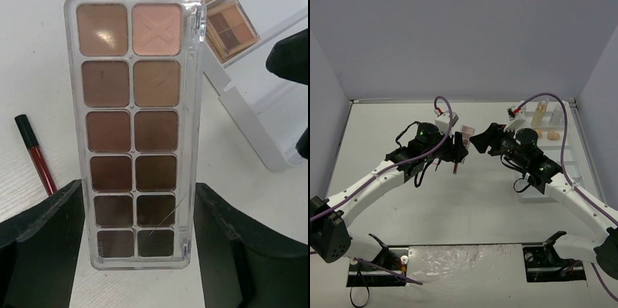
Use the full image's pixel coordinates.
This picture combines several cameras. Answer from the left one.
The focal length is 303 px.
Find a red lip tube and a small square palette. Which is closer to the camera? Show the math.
Red lip tube: pixel (38, 154), depth ≈ 32.1 cm
Small square palette: pixel (231, 29), depth ≈ 41.3 cm
Depths: 32.1 < 41.3
Answer: red lip tube
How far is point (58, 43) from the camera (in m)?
0.360
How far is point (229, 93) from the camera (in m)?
0.392
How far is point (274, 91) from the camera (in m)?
0.441
